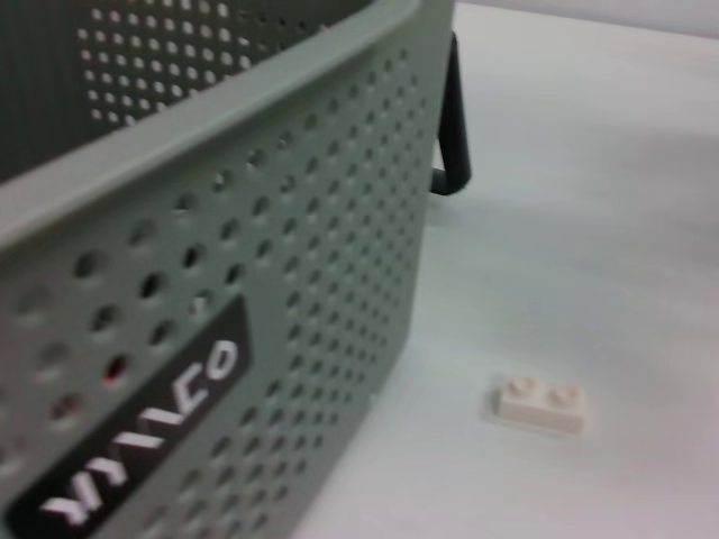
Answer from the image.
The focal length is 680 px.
Depth to the surface at (549, 173), please. Spell it out. -> seventeen inches
Using depth, how far is the surface at (630, 274) from the surface at (549, 173)? Spell it out. -> four inches
Is the surface at (630, 274) less than 30 inches away from where the picture was taken? Write 1 for yes and 0 for no. -> 1
Can you see whether the surface at (658, 220) or the surface at (412, 130) is farther from the camera? -> the surface at (658, 220)
How far from the camera would you say the surface at (298, 273) is? Spell it out. -> six inches
Between the surface at (412, 130) and the surface at (658, 220), how far is it? Spell it out. -> nine inches
what depth is the surface at (424, 506) at
Spell it out. -> nine inches
